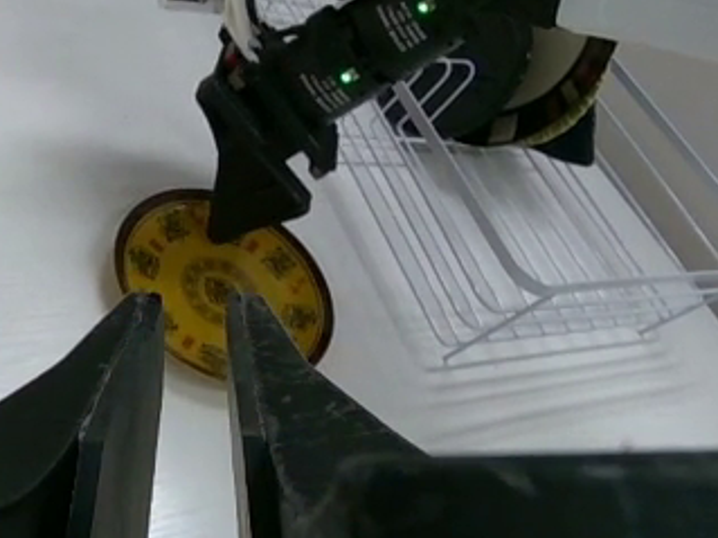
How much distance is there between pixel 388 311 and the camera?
640mm

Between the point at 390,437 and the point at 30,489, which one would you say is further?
the point at 390,437

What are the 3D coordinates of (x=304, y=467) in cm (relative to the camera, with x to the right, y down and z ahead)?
(-0.5, 1.7, 7.7)

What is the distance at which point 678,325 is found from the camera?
0.841 metres

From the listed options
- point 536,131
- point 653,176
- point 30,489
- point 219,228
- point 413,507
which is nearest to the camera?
point 413,507

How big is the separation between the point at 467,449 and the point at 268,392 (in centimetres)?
51.3

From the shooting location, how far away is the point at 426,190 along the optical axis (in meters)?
0.759

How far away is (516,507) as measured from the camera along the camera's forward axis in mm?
35

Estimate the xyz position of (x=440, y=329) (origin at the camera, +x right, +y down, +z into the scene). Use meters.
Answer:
(0.056, 0.043, 0.658)

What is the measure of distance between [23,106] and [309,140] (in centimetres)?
20.8

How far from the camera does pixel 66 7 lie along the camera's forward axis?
25.94 inches

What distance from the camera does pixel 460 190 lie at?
0.787 meters

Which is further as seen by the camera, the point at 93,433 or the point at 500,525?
the point at 93,433

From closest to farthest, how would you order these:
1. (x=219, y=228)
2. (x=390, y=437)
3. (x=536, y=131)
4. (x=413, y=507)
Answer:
(x=413, y=507), (x=390, y=437), (x=219, y=228), (x=536, y=131)

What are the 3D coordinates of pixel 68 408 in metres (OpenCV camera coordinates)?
(-0.031, 0.015, 0.090)

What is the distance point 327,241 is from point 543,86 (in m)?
0.225

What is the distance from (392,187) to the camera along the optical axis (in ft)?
2.419

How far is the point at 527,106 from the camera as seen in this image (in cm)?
73.7

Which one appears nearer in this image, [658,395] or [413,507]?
[413,507]

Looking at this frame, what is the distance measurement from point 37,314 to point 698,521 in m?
0.480

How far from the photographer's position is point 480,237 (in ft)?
2.492

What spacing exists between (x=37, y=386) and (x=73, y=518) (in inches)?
1.25

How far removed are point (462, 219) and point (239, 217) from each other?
0.884 ft
